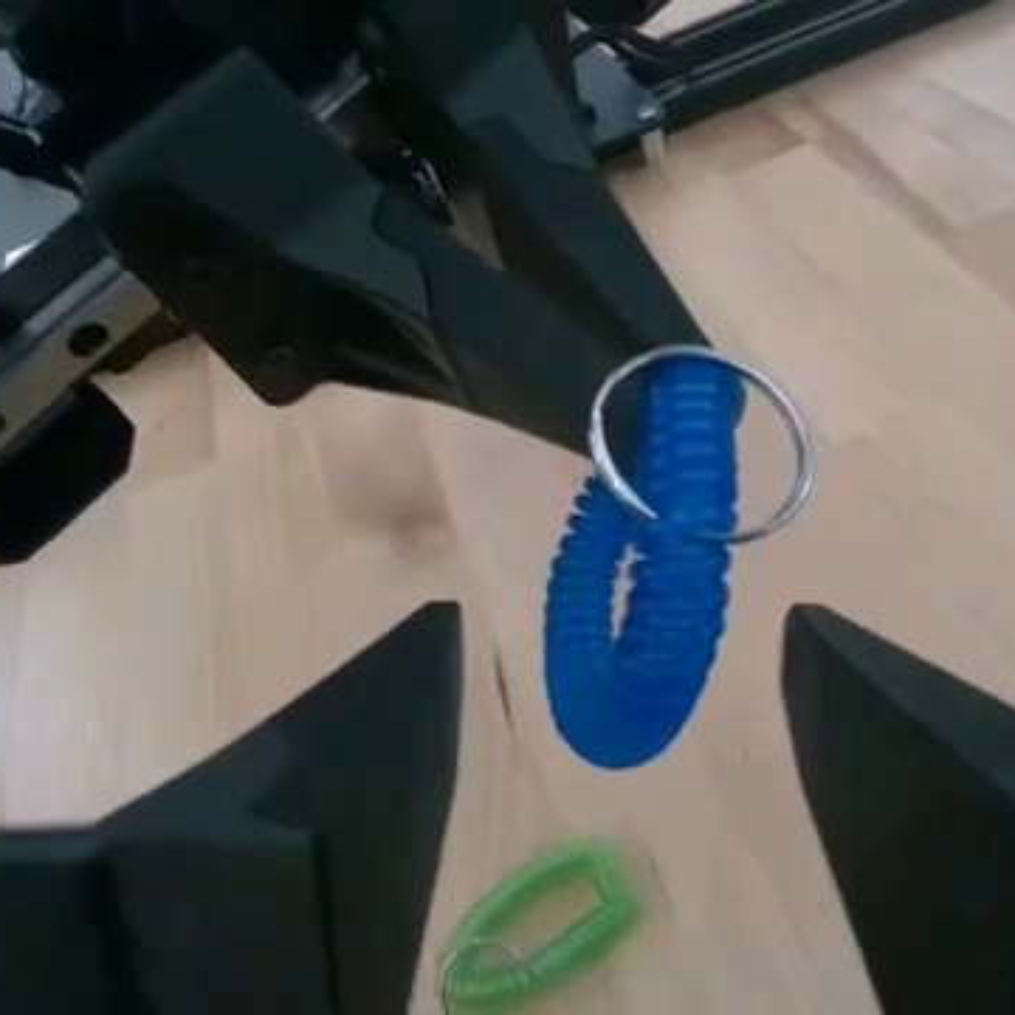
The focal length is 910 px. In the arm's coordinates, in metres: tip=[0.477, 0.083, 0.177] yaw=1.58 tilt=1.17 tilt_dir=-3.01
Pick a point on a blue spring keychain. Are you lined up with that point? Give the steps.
Blue spring keychain: at (624, 678)
Where the gripper would land if it went straight down: (630, 658)
Gap right in the picture ≈ 0.001 m
Gap up in the picture ≈ -0.011 m
Picture right, in the arm's axes = (cos(yaw), sin(yaw)) = (cos(1.58), sin(1.58)) = (-0.009, 1.000)
Picture up, in the arm's axes = (-sin(yaw), cos(yaw)) = (-1.000, -0.009)
Move = gap right · picture right + gap up · picture up = 0.001 · (-0.009, 1.000) + (-0.011) · (-1.000, -0.009) = (0.011, 0.001) m
New position = tip + move = (0.477, 0.083) + (0.011, 0.001) = (0.488, 0.084) m
Distance to move = √(0.011² + 0.001²) = 0.011 m
Lined up (within 0.02 m)? 0.011 < 0.02, so yes
